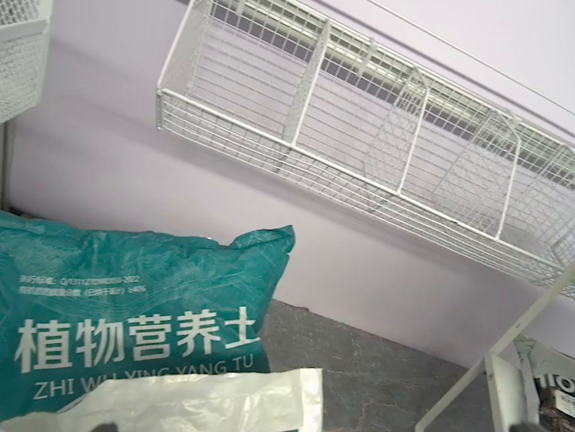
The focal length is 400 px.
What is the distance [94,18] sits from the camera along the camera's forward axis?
0.480 meters

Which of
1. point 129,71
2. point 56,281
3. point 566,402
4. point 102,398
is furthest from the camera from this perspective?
point 129,71

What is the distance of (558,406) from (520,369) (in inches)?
2.98

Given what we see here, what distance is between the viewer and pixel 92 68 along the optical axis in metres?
0.505

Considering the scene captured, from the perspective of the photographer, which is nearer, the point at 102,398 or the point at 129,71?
the point at 102,398

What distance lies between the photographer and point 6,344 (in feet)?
0.783

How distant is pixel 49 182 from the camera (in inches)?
22.52

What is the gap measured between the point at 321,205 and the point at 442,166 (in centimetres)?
17.6

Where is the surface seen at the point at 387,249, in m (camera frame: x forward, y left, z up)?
(0.607, -0.157, -0.049)

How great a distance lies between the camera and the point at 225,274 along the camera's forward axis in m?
0.300

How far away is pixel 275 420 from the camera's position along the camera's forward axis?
0.278m

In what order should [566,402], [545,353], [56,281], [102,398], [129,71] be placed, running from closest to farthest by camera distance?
1. [102,398]
2. [56,281]
3. [566,402]
4. [545,353]
5. [129,71]

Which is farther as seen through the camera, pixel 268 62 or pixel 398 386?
pixel 398 386

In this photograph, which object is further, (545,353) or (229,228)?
(229,228)

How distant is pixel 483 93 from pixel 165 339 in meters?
0.435

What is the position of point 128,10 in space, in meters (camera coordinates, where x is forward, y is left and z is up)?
(0.476, 0.184, 0.223)

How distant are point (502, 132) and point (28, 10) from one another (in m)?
0.479

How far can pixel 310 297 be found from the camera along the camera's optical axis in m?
0.647

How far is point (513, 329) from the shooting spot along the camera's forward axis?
438mm

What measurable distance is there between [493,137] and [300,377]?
38.0cm

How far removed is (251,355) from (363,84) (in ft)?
1.117

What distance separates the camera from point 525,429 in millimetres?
83

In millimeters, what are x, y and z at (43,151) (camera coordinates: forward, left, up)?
(553, 325, 80)
